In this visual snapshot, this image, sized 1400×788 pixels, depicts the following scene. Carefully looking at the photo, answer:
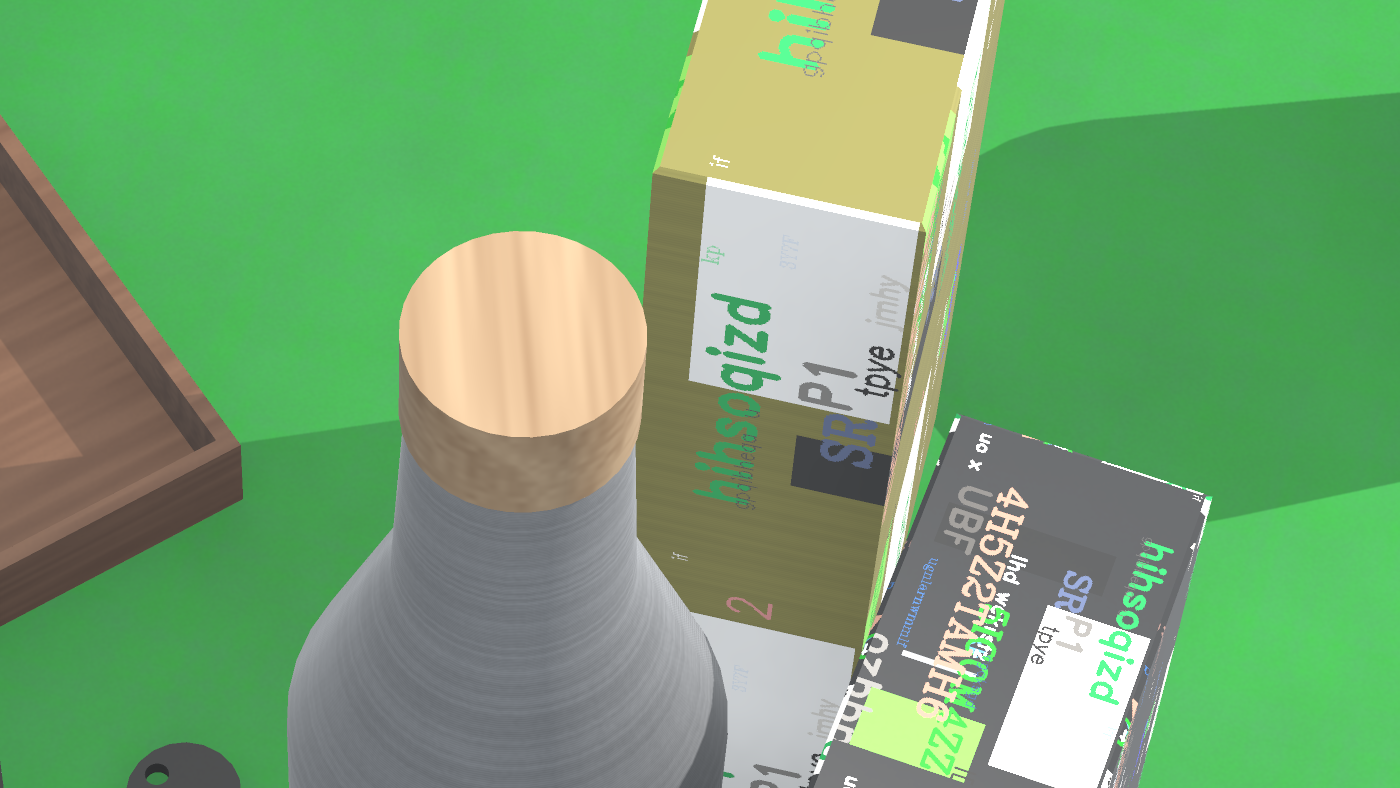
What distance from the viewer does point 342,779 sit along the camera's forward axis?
67.7cm

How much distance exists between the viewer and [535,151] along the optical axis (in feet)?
3.006

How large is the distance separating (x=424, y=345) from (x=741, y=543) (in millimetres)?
164

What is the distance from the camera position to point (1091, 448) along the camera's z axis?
887 millimetres

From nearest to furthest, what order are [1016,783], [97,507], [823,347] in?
[1016,783] < [823,347] < [97,507]

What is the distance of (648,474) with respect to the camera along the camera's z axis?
76.2 cm

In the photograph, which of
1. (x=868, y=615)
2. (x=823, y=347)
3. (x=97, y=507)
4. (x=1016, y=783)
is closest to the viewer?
(x=1016, y=783)

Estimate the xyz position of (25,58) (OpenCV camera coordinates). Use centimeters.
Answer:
(-12.2, -6.1, 92.2)

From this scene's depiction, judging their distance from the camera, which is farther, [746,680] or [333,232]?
[333,232]

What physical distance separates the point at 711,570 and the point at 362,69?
0.587 ft

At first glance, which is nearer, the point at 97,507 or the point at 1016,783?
the point at 1016,783

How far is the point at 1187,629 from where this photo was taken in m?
0.868

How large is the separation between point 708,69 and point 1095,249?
215 mm

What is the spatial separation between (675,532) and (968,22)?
0.103 metres

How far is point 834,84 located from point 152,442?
0.208 m

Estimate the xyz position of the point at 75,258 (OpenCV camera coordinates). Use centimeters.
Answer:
(-10.8, -2.3, 88.3)

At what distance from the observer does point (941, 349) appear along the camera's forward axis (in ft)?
2.772

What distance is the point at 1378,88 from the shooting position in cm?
93.4

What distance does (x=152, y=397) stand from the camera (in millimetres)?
880

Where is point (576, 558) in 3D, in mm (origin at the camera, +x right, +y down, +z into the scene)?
(-15, 20, 636)

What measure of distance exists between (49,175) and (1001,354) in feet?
0.564

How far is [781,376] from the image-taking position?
0.732 metres
